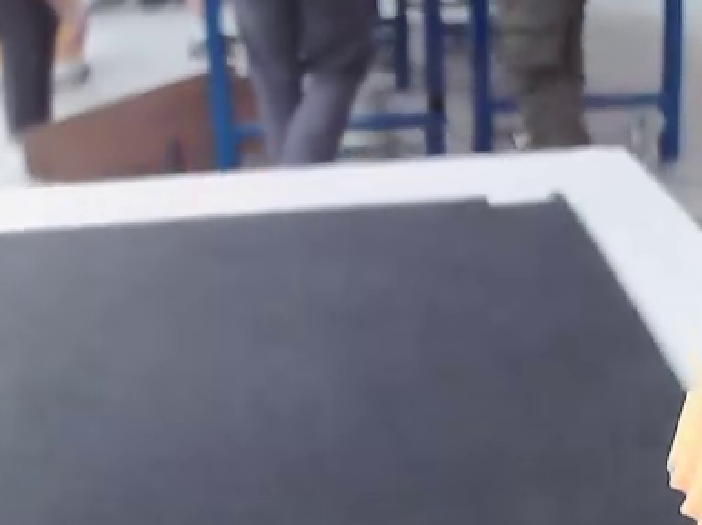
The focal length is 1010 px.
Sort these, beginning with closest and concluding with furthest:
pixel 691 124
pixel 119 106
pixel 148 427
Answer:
pixel 148 427 < pixel 119 106 < pixel 691 124

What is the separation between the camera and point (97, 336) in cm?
77.6

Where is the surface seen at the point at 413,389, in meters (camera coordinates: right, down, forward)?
(0.043, 0.086, 0.677)

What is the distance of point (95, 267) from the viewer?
35.82 inches

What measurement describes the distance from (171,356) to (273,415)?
123 mm

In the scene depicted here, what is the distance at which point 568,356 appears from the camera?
27.72 inches

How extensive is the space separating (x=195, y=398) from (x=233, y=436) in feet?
0.20

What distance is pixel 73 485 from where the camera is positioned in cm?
58.8

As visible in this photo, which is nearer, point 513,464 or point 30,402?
point 513,464

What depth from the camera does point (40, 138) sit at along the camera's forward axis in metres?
2.96

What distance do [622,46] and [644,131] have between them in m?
1.31

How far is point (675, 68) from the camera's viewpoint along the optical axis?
3169mm

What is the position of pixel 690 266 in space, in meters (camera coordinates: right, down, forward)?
(0.302, 0.005, 0.842)

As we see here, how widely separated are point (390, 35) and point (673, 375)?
4049mm

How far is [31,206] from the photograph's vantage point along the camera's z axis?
3.575ft

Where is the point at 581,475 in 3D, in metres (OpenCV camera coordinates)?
(0.138, 0.127, 0.572)

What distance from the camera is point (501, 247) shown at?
0.90 m

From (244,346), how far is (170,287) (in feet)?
0.45

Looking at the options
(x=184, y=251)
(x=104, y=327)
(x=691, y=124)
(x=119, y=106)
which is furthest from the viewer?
(x=691, y=124)

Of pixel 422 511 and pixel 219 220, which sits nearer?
pixel 422 511

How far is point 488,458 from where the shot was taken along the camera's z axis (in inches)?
23.46

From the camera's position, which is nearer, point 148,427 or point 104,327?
point 148,427

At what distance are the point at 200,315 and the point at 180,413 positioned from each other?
151 millimetres
